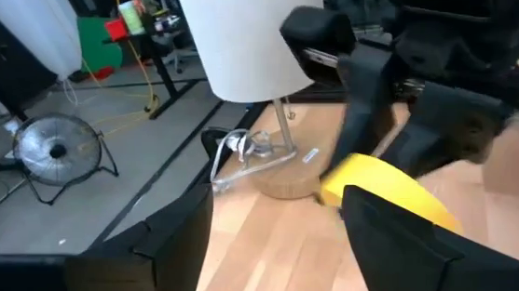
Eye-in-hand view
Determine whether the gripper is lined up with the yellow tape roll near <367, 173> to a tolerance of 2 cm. No.
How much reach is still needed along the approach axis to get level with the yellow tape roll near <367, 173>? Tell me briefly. Looks like 2.7 cm.
